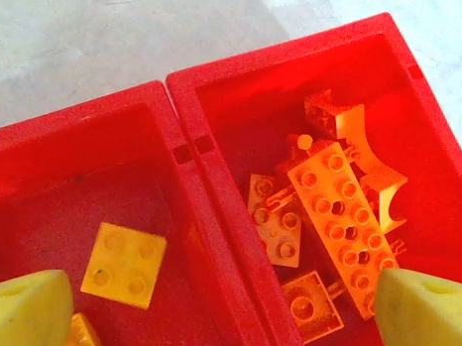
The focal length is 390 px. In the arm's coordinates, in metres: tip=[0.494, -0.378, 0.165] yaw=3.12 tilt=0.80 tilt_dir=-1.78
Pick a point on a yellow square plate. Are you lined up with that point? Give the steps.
Yellow square plate: pixel (124, 265)
Going straight down, the gripper lands at: (176, 282)
Offset right in the image: about -0.027 m
Offset up in the image: about 0.008 m
Image right, in the arm's axes = (cos(yaw), sin(yaw)) = (cos(3.12), sin(3.12)) = (-1.000, 0.022)
Image up, in the arm's axes = (-sin(yaw), cos(yaw)) = (-0.022, -1.000)
Move = offset right * image right + offset up * image up = -0.027 * (-1.000, 0.022) + 0.008 * (-0.022, -1.000) = (0.027, -0.009) m
New position = tip + move = (0.494, -0.378) + (0.027, -0.009) = (0.521, -0.387) m
Distance to move = sqrt(0.027^2 + (-0.009)^2) = 0.028 m
Lined up (within 0.02 m)? 0.028 >= 0.02, so no
